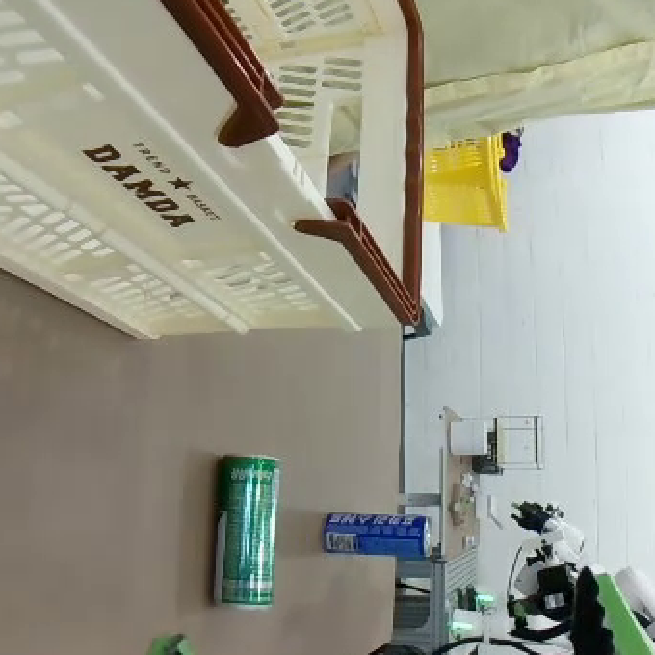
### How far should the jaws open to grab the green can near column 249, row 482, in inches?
1.9 in or so.

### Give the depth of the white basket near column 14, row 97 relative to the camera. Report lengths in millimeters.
Close to 201 mm.

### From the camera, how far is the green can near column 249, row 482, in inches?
The green can near column 249, row 482 sits about 23.0 in away.

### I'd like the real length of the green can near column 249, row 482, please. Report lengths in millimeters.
Somewhere around 129 mm.

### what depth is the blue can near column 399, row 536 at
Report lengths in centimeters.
The depth is 83.3 cm.

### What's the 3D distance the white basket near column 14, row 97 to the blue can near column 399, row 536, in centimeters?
Around 70.4 cm, point to point.

